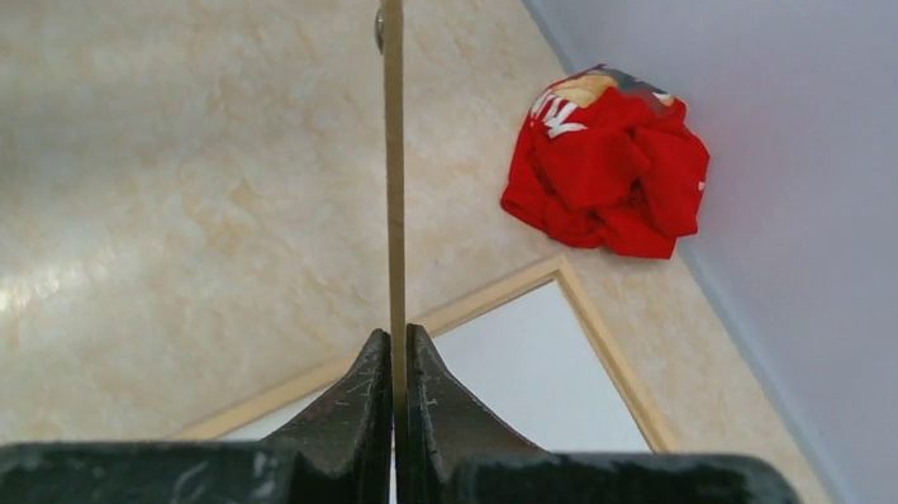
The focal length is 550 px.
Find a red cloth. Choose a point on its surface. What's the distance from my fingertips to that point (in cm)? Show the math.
Where the fingertips would meet: pixel (401, 336), depth ≈ 14.9 cm
Red cloth: pixel (607, 174), depth ≈ 58.2 cm
Ahead = object depth - fingertip depth = 58.2 - 14.9 = 43.3 cm
Right of the fingertips ≈ 20.8 cm
Down from the fingertips ≈ -11.3 cm
Straight-line distance = sqrt(ahead^2 + right^2 + down^2) = sqrt(43.3^2 + 20.8^2 + (-11.3)^2) = 49.3 cm
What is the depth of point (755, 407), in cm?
62.0
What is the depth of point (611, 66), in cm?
70.9
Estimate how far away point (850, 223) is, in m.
0.533
